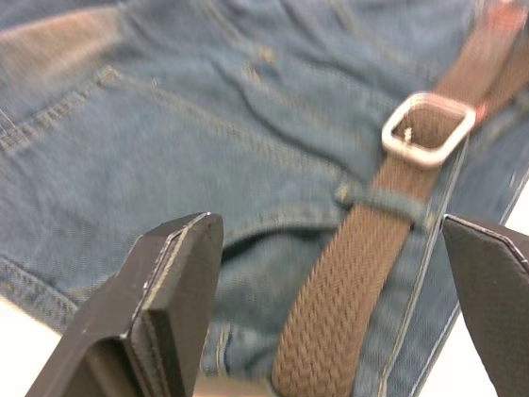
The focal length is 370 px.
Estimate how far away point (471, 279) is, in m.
0.089
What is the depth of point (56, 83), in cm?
26.3
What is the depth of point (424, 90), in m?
0.265
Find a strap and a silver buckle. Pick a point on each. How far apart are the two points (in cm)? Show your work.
Strap: at (317, 355), depth ≈ 16.2 cm
Silver buckle: at (428, 157), depth ≈ 21.3 cm
Gap in the image plane ≈ 11.6 cm
Depth gap = 21.3 − 16.2 = 5.1 cm
Distance = √(gap in the image plane² + depth gap²) = √(11.6² + 5.1²) = 12.7 cm
